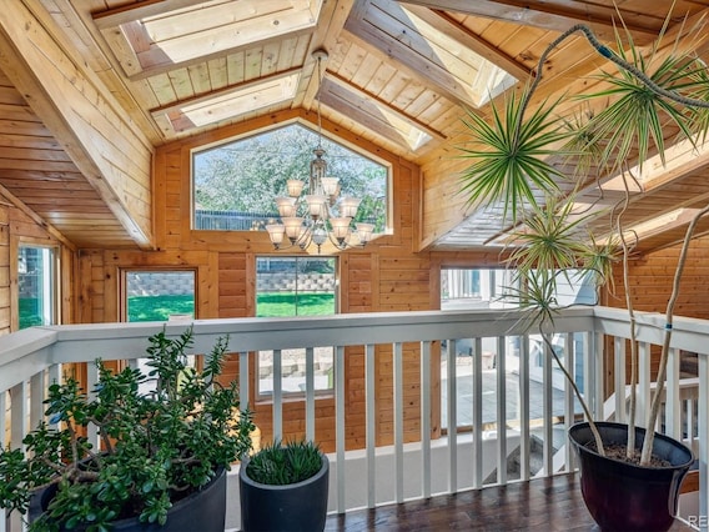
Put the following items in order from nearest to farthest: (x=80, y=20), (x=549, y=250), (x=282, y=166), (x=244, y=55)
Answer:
(x=549, y=250) < (x=80, y=20) < (x=244, y=55) < (x=282, y=166)

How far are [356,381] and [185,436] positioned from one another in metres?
4.08

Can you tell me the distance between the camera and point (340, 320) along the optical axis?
1.70 m

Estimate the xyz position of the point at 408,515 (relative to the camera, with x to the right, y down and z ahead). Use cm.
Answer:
(22, 99, 167)

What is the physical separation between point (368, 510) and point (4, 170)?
3072mm

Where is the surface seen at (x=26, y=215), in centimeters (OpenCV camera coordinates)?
(-256, -40, 340)

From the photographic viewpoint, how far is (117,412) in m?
1.10

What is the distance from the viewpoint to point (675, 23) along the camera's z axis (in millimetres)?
2250

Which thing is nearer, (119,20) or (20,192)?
(119,20)

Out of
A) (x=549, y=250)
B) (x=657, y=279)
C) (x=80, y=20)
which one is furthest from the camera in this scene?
(x=657, y=279)

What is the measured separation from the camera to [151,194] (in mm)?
4517

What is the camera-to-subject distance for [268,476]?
4.44 feet

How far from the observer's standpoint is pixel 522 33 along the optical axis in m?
2.48

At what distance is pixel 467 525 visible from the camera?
1597 millimetres

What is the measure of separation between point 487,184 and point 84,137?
7.97 feet

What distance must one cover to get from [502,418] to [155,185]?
4.13 meters

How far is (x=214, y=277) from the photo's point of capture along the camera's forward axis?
15.6ft

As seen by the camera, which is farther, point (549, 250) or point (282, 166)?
point (282, 166)

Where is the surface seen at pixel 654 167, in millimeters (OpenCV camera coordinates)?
(2709, -884, 3719)

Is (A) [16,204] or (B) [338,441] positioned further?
(A) [16,204]

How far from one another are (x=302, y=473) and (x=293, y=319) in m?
0.55

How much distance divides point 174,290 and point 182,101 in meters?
2.09

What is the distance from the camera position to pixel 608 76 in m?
1.30
